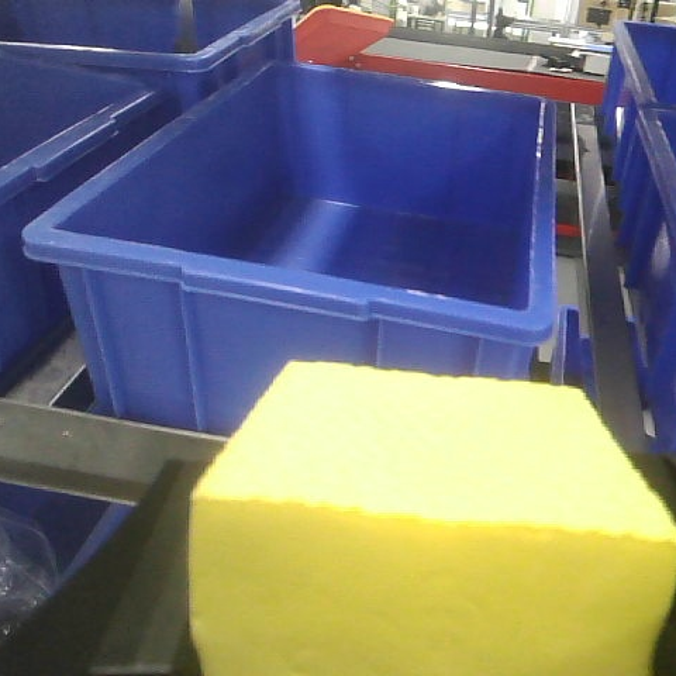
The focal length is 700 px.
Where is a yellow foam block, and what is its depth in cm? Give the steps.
Location: (430, 528)
Edge pixels: (192, 519), (671, 519)
Size in the image = 671 - 192 = 479 px
Physical size ≈ 5.4 cm
Distance = focal length * physical size / size in the image = 700 * 5.4 / 479 = 7.9 cm
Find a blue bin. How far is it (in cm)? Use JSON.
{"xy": [326, 211], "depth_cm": 85.8}
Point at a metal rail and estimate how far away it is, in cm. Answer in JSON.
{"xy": [71, 444], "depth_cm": 54.9}
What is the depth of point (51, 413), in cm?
53.9
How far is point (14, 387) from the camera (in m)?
0.556
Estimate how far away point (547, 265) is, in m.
0.463
